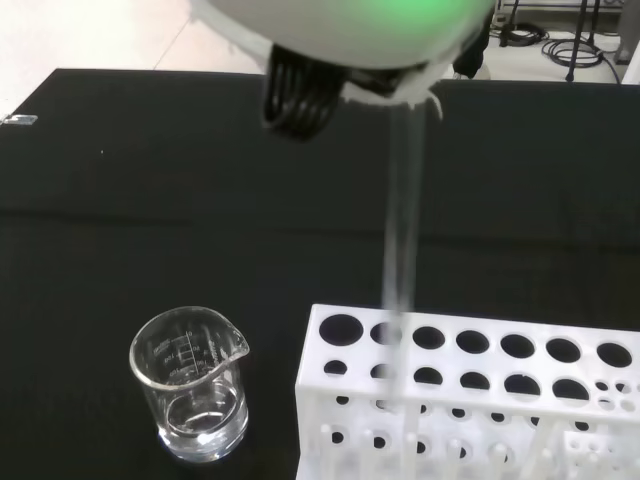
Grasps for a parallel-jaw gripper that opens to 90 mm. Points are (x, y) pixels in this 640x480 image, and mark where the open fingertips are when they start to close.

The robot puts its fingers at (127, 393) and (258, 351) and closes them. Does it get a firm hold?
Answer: Yes

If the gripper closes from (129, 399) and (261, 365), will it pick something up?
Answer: Yes

